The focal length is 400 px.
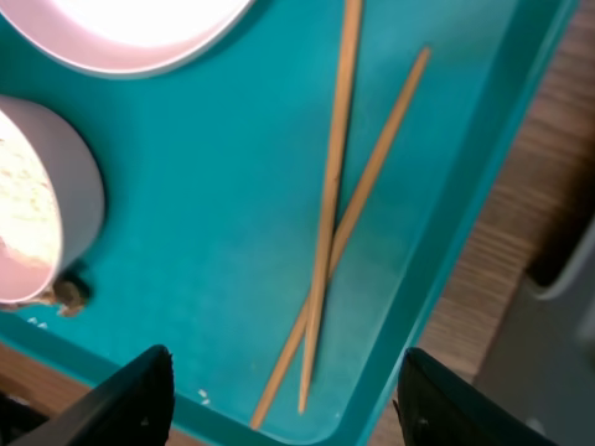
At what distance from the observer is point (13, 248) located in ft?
0.803

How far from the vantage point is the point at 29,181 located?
0.230m

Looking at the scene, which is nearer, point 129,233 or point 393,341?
point 393,341

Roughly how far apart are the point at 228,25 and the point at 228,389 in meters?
0.214

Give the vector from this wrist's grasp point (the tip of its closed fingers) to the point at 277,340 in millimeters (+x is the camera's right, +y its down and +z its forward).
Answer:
(-9, 35, 143)

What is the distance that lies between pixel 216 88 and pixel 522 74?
0.445ft

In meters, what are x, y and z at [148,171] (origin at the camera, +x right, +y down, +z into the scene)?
(-0.086, -0.029, 0.227)

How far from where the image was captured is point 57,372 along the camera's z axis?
1.021 feet

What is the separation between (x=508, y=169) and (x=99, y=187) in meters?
0.212

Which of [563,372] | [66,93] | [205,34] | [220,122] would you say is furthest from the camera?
[66,93]

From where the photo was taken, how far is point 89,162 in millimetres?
221

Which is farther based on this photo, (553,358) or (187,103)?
(187,103)

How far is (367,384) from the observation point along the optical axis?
226 millimetres

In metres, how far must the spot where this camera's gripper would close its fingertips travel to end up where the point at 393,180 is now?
0.120

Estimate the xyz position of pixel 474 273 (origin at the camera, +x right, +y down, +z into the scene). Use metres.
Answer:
(0.084, 0.024, 0.195)

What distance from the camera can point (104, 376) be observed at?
0.279 meters

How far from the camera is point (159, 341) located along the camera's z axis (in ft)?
0.869

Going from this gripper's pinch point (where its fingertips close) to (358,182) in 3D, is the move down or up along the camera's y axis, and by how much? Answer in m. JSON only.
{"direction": "up", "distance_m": 0.054}

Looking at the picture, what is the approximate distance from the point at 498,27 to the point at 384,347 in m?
0.157

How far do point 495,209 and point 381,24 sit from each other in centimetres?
9.6

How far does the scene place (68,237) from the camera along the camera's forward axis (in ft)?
0.653

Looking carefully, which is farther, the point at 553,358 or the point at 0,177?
the point at 0,177

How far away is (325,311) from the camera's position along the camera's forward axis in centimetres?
22.3

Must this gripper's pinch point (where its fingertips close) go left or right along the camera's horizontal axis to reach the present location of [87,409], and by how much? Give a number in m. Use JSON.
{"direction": "left", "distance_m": 0.030}

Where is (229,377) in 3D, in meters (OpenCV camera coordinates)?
(-0.044, 0.099, 0.257)

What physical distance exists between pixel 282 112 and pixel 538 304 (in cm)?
14.3

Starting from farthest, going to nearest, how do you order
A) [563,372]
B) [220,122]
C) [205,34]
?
1. [220,122]
2. [205,34]
3. [563,372]
